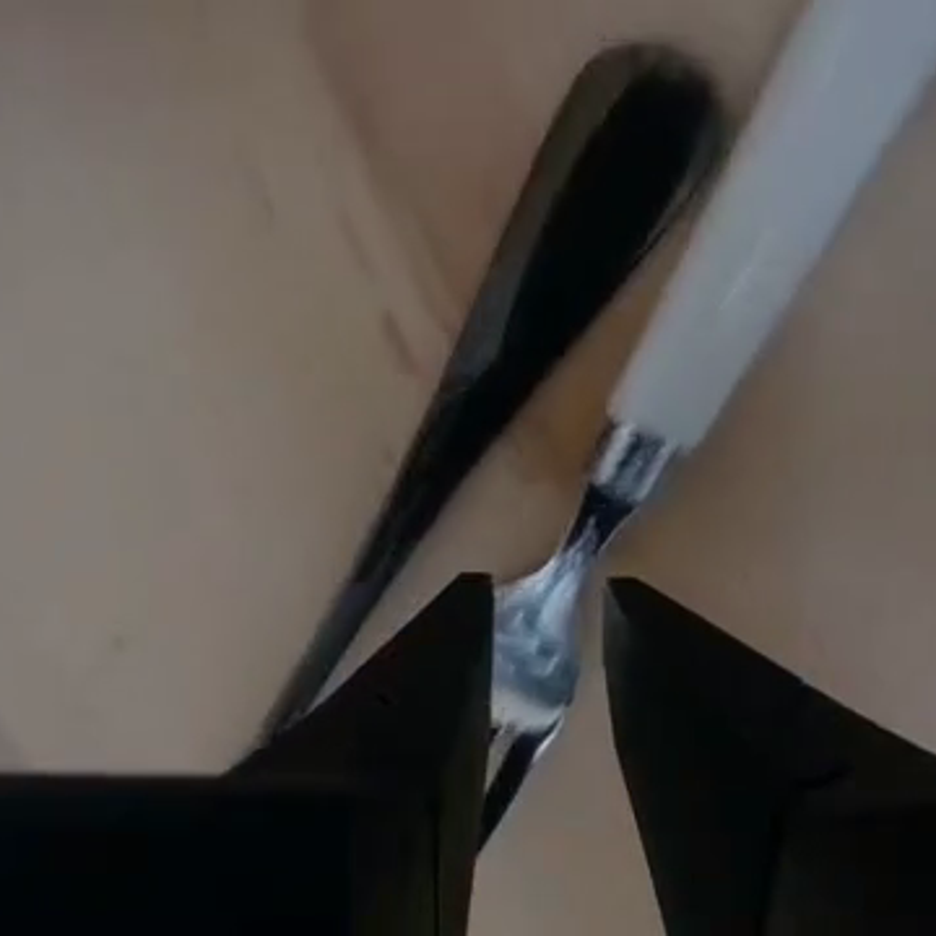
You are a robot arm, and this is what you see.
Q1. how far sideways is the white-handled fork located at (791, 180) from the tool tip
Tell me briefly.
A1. Probably 2.9cm right.

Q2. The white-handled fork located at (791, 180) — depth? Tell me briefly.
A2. Its depth is about 10.7cm.

